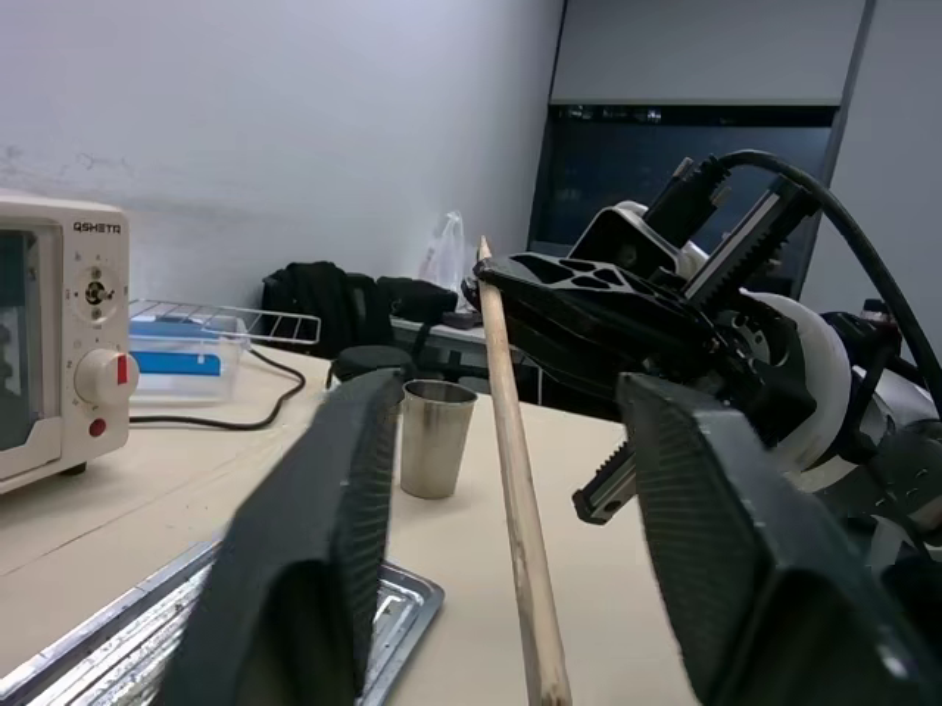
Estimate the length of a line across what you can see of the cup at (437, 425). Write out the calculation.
Actual span ≈ 10.0 cm
Endpoints: (434, 498), (440, 381)
Apparent span = √((440 − 434)² + (498 − 381)²) = 117 px
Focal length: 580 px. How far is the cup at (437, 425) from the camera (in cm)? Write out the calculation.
Distance = focal length × actual span ÷ apparent span = 580 × 10.0 ÷ 117 = 49.6 cm
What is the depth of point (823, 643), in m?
0.07
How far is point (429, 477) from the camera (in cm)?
47.7
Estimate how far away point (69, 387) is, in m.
0.38
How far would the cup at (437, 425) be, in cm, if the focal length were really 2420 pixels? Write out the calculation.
Distance = focal length × actual span ÷ apparent span = 2420 × 10.0 ÷ 117 = 206.8 cm
